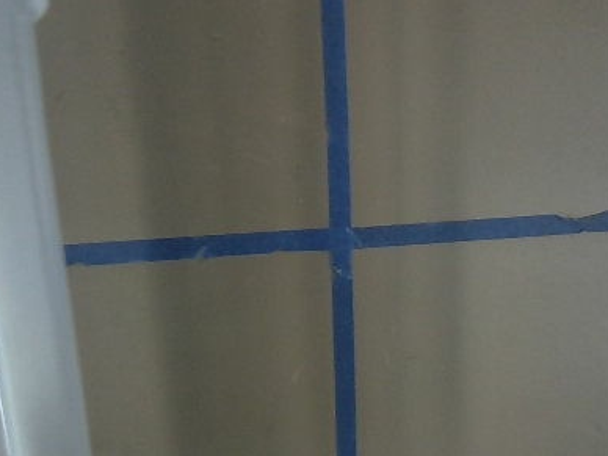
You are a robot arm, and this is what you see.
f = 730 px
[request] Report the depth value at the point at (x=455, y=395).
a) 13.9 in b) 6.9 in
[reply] a)
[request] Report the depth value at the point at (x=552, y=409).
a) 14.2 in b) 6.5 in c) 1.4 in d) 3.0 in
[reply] a)
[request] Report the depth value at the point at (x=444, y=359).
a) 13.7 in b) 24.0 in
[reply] a)
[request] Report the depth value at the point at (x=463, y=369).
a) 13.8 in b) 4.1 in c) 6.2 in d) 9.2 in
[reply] a)
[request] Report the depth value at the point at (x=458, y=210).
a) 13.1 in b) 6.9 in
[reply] a)
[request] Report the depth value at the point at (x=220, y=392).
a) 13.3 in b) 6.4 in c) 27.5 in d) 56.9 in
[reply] a)
